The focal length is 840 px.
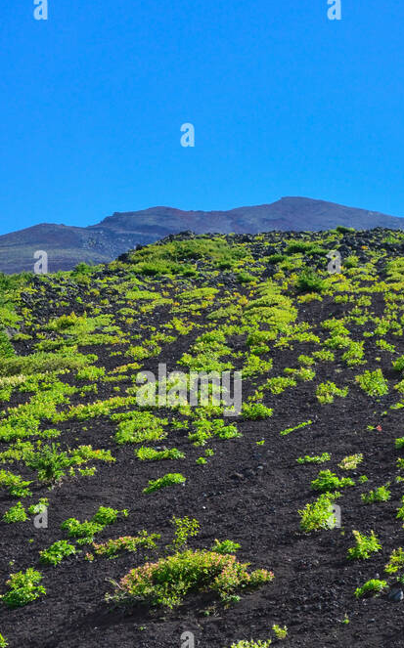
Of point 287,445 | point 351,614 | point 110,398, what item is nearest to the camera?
point 351,614

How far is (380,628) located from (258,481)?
6558 millimetres

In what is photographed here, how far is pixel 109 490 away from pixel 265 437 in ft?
14.7

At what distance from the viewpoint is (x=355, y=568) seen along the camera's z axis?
1279 cm

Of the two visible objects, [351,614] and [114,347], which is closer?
[351,614]

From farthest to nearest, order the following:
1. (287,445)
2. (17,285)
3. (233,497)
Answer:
1. (17,285)
2. (287,445)
3. (233,497)

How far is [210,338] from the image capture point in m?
32.5

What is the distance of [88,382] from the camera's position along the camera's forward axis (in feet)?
91.7

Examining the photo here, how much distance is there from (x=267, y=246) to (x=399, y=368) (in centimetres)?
3719

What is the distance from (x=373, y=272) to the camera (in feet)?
147

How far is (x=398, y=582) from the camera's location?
12107 mm

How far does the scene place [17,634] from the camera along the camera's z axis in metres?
12.1

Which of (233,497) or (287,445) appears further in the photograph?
(287,445)

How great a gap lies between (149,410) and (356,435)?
6636mm

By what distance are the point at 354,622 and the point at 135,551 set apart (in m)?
4.55

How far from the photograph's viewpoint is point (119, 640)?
11.5 meters

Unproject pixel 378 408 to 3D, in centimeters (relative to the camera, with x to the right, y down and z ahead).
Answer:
(451, 217, 2148)

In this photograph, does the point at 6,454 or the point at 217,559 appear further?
the point at 6,454

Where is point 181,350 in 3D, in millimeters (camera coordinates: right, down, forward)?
(-771, 1018, 31560)

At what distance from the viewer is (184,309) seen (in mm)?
40029

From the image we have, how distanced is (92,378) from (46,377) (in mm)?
1652

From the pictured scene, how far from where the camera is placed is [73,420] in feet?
77.8

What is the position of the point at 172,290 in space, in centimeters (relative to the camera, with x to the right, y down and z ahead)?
(-160, -174, 4625)
